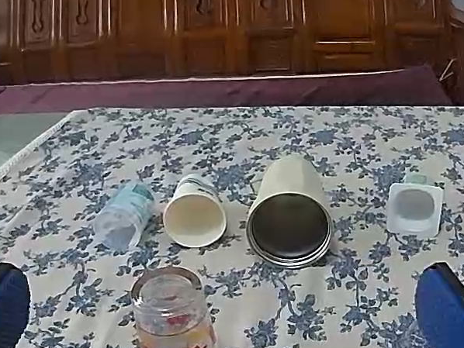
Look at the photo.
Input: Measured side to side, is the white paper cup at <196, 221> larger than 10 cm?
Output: nope
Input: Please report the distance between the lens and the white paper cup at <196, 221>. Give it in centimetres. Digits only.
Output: 55.2
